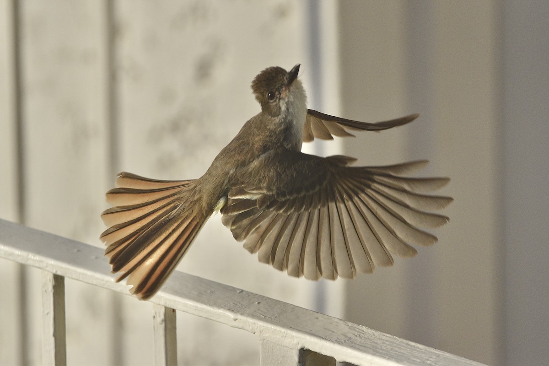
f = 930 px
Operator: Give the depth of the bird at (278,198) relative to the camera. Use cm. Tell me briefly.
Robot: The bird at (278,198) appears at a camera distance of 62.5 centimetres.
